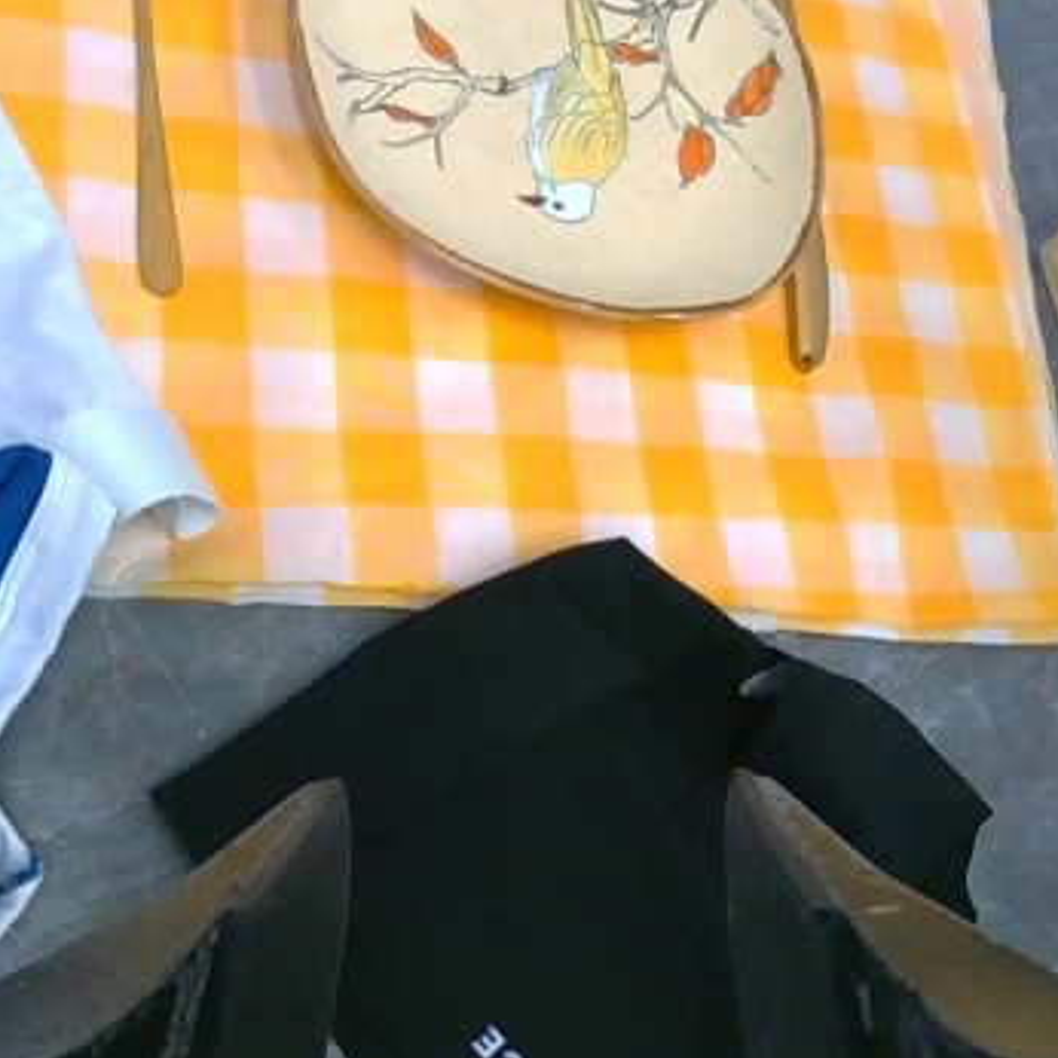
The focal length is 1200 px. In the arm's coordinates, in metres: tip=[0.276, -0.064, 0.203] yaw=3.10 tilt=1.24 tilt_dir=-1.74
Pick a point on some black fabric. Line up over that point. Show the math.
Black fabric: at (536, 744)
Spot straight below the gripper: (295, 947)
Error right in the picture ≈ 0.067 m
Error up in the picture ≈ 0.061 m
Picture right, in the arm's axes = (cos(yaw), sin(yaw)) = (cos(3.10), sin(3.10)) = (-0.999, 0.042)
Picture up, in the arm's axes = (-sin(yaw), cos(yaw)) = (-0.042, -0.999)
Move = error right × picture right + error up × picture up = 0.067 × (-0.999, 0.042) + 0.061 × (-0.042, -0.999) = (-0.069, -0.058) m
Target = tip + move = (0.276, -0.064) + (-0.069, -0.058) = (0.207, -0.122) m
Distance to move = √((-0.069)² + (-0.058)²) = 0.090 m
Lined up before moving (within 0.02 m)? 0.090 ≥ 0.02, so no
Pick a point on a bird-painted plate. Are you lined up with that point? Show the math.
Bird-painted plate: at (570, 102)
Spot straight below the gripper: (295, 947)
Error right in the picture ≈ 0.073 m
Error up in the picture ≈ 0.289 m
Picture right, in the arm's axes = (cos(yaw), sin(yaw)) = (cos(3.10), sin(3.10)) = (-0.999, 0.042)
Picture up, in the arm's axes = (-sin(yaw), cos(yaw)) = (-0.042, -0.999)
Move = error right × picture right + error up × picture up = 0.073 × (-0.999, 0.042) + 0.289 × (-0.042, -0.999) = (-0.085, -0.286) m
Target = tip + move = (0.276, -0.064) + (-0.085, -0.286) = (0.191, -0.350) m
Distance to move = √((-0.085)² + (-0.286)²) = 0.298 m
Lined up (within 0.02 m)? 0.298 ≥ 0.02, so no
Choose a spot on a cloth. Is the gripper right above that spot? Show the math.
Cloth: at (405, 426)
Spot straight below the gripper: (295, 947)
Error right in the picture ≈ 0.023 m
Error up in the picture ≈ 0.156 m
Picture right, in the arm's axes = (cos(yaw), sin(yaw)) = (cos(3.10), sin(3.10)) = (-0.999, 0.042)
Picture up, in the arm's axes = (-sin(yaw), cos(yaw)) = (-0.042, -0.999)
Move = error right × picture right + error up × picture up = 0.023 × (-0.999, 0.042) + 0.156 × (-0.042, -0.999) = (-0.030, -0.155) m
Target = tip + move = (0.276, -0.064) + (-0.030, -0.155) = (0.246, -0.219) m
Distance to move = √((-0.030)² + (-0.155)²) = 0.158 m
Lined up (within 0.02 m)? 0.158 ≥ 0.02, so no
